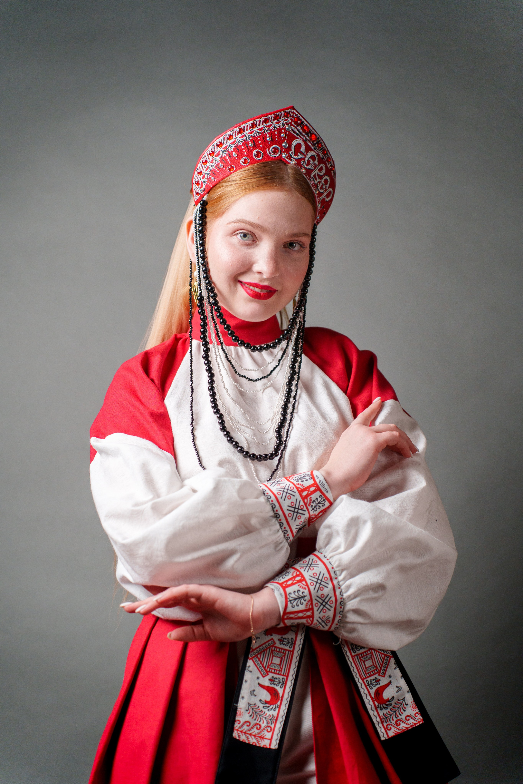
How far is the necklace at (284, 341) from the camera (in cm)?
210.0
